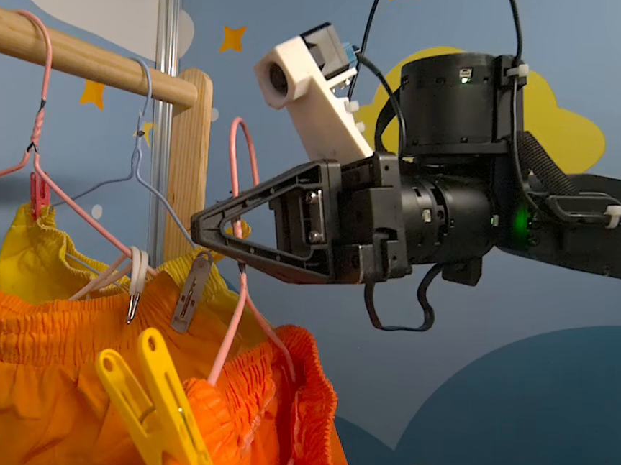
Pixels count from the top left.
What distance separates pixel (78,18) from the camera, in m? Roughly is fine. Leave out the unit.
0.64
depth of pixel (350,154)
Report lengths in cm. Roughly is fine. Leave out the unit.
31
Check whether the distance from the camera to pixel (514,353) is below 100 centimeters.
yes
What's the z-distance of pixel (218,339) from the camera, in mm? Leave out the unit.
322
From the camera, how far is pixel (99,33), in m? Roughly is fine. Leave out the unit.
0.69
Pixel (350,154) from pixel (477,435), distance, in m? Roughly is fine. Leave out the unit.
0.60
